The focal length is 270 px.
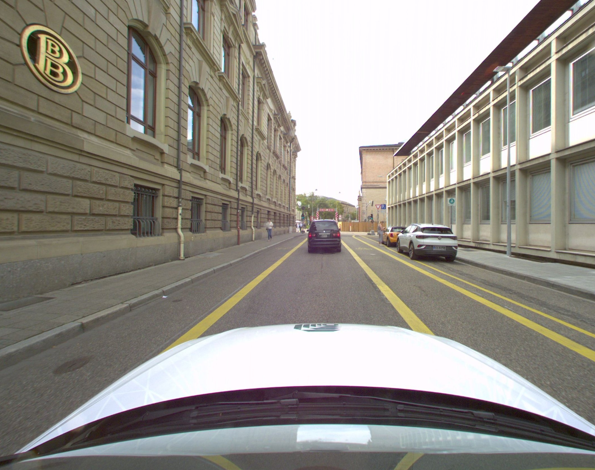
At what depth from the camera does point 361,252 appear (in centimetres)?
1413

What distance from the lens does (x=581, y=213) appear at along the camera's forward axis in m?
9.02

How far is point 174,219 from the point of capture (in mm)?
10545

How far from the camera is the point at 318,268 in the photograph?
9422 millimetres

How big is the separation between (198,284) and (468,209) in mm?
17094

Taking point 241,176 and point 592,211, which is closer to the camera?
point 592,211

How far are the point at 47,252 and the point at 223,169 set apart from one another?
1160 centimetres

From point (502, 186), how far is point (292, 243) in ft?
47.4

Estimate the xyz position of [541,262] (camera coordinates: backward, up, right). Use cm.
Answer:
(-994, -104, 932)

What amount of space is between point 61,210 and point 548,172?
1598 cm

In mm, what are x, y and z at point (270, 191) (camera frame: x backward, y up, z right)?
(-28849, 4544, -2832)

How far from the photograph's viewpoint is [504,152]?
1295 centimetres

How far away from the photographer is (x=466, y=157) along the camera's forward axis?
1693cm

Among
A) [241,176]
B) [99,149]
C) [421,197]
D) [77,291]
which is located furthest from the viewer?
[421,197]

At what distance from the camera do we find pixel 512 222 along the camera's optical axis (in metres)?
12.5

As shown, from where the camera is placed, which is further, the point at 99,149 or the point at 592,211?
the point at 592,211

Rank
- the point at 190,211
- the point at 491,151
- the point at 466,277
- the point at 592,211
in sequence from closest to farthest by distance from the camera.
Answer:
the point at 466,277, the point at 592,211, the point at 190,211, the point at 491,151

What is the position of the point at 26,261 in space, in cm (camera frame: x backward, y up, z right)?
(-541, -47, -502)

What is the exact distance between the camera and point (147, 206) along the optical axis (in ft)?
32.0

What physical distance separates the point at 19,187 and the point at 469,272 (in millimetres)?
11682

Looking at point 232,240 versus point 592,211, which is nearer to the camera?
point 592,211

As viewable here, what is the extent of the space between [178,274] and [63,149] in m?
3.95

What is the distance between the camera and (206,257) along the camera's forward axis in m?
11.7
